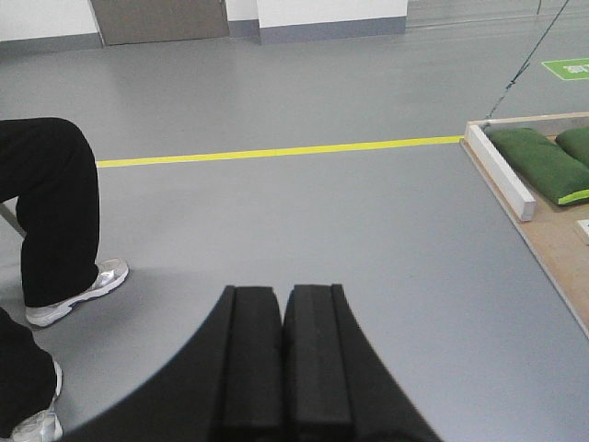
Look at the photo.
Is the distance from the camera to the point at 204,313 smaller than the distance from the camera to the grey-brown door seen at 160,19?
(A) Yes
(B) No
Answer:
(A)
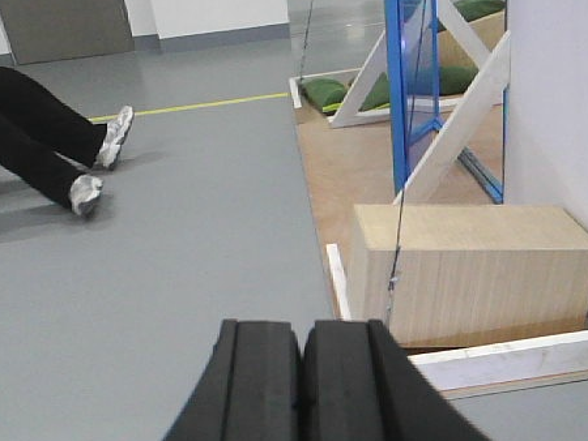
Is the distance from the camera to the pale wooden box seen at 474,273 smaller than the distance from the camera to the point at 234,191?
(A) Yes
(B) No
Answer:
(A)
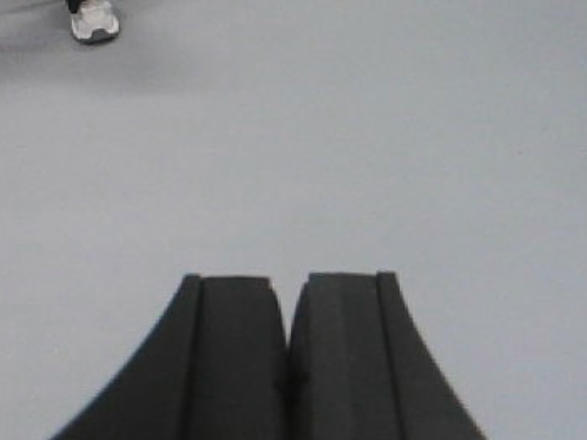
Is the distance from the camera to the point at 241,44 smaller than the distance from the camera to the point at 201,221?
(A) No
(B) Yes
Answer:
(A)
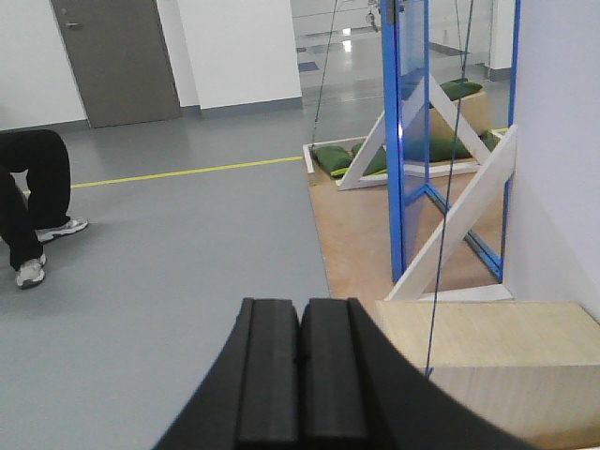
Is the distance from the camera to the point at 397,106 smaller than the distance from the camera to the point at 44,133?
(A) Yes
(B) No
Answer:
(A)
